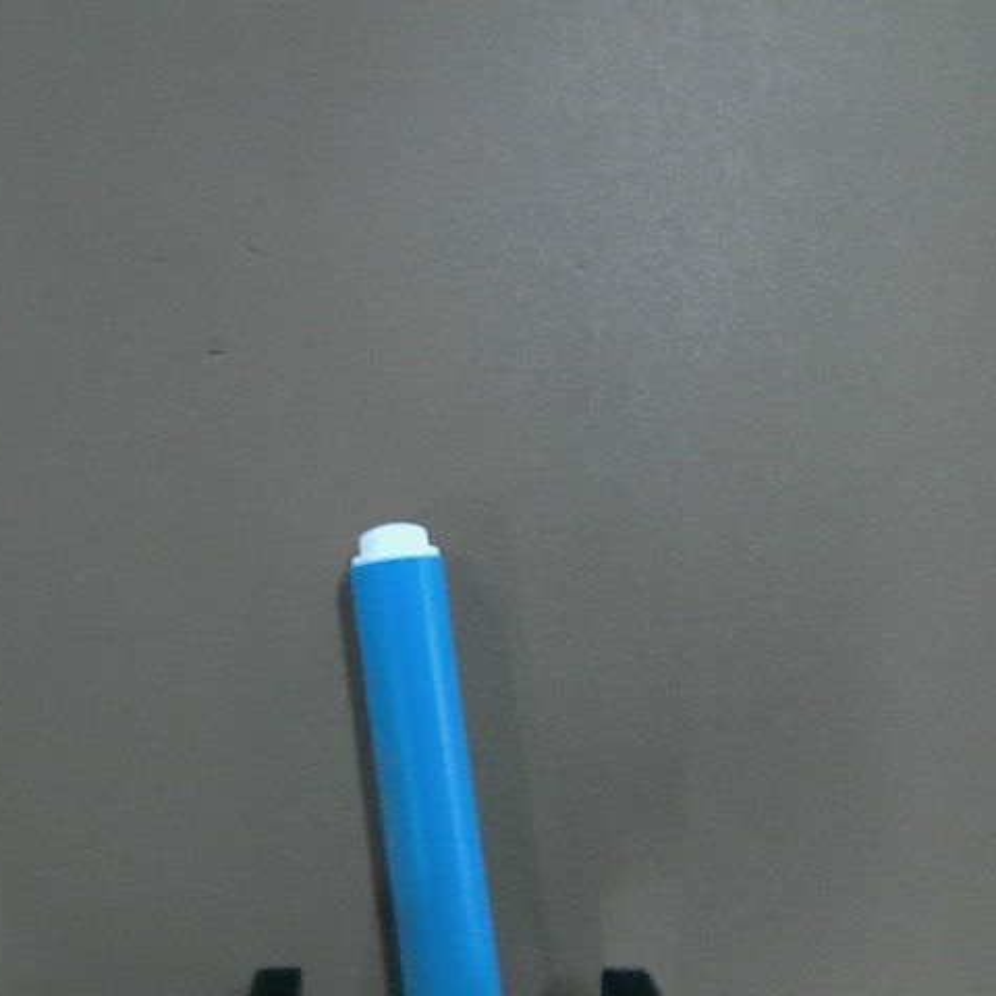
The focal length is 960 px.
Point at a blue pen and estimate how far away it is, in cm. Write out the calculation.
Pixel: (397, 575)
Endpoints: (376, 768), (467, 756)
Size in the image = √((467 - 376)² + (768 - 756)²) = 92 px
Physical size ≈ 1.5 cm
Distance = focal length × physical size / size in the image = 960 × 1.5 / 92 = 15.7 cm
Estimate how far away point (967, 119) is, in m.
0.183
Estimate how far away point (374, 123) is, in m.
0.185
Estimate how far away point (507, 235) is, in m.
0.181
